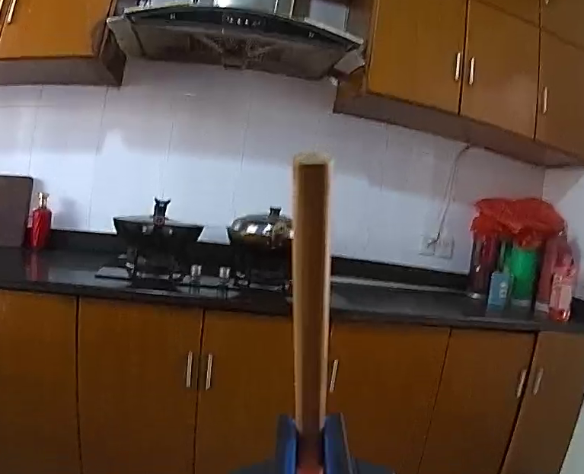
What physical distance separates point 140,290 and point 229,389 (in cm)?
40.3

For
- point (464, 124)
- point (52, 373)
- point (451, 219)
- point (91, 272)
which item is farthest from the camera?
point (451, 219)

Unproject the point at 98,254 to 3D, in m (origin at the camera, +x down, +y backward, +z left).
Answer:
(0.049, -1.737, 0.759)

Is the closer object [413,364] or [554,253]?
[413,364]

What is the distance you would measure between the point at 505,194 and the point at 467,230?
287 mm

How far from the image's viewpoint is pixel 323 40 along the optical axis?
1478mm

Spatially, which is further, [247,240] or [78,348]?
[247,240]

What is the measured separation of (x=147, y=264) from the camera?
153.5 centimetres

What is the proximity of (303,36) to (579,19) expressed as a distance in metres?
1.36

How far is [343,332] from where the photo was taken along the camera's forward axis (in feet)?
4.62

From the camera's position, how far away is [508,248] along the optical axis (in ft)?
6.36

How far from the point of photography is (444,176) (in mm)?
2058

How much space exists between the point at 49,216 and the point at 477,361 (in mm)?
1720

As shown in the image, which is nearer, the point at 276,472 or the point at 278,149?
the point at 276,472

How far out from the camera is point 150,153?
6.004 feet

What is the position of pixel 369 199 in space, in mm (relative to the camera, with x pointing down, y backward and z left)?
(-165, -2000, -331)

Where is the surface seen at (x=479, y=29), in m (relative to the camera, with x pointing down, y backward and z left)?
(-0.859, -1.642, -0.725)

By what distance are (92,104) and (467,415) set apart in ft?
6.25

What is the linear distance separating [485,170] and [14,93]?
7.089 feet

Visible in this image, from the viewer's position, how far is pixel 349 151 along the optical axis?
1.97 meters

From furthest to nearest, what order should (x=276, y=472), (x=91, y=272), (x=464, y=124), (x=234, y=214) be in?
(x=234, y=214) → (x=464, y=124) → (x=91, y=272) → (x=276, y=472)

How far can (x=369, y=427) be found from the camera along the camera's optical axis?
4.749 ft

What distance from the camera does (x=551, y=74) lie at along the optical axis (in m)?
1.72
